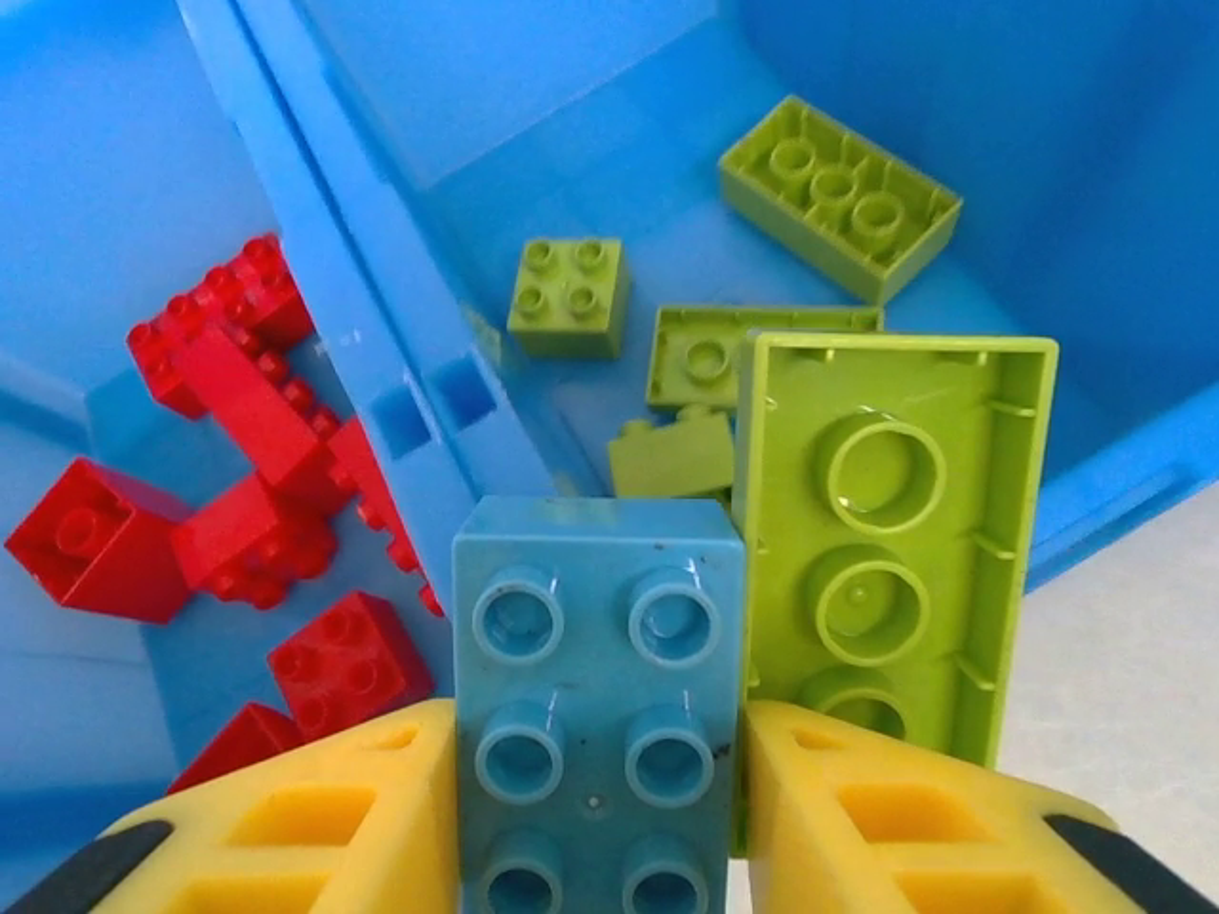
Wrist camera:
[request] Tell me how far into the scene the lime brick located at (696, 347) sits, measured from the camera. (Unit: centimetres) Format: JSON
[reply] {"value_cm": 21.6}
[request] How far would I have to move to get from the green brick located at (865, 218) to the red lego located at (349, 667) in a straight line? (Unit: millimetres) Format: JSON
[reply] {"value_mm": 189}
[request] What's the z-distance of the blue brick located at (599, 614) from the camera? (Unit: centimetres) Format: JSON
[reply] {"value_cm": 7.9}
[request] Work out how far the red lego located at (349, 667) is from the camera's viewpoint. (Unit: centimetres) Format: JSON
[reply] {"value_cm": 19.7}
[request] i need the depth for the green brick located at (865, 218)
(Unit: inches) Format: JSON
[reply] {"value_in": 8.4}
